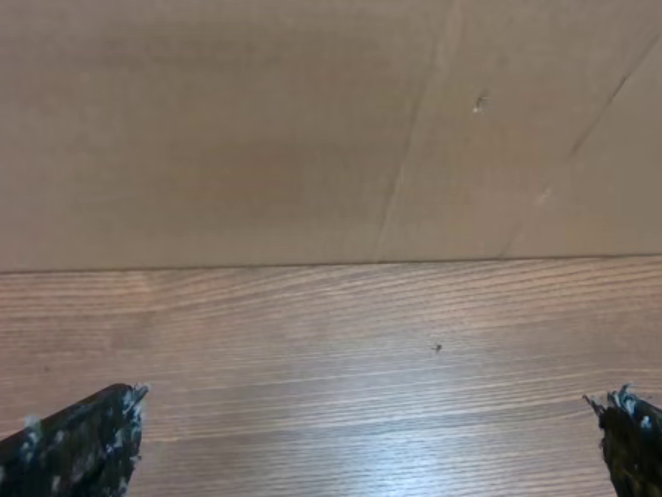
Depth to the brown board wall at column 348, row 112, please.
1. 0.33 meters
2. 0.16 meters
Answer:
1.
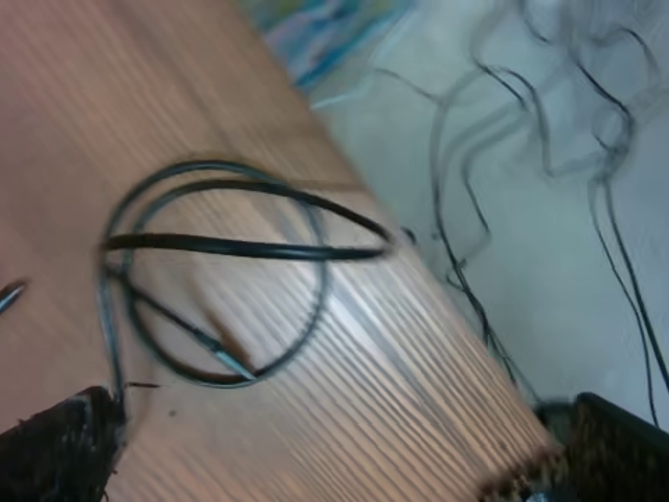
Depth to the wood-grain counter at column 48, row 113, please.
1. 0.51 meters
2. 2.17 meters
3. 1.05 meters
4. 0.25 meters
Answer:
4.
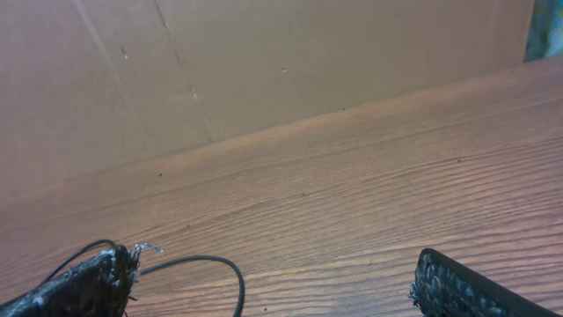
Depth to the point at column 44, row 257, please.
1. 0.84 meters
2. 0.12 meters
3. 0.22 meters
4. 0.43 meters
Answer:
4.
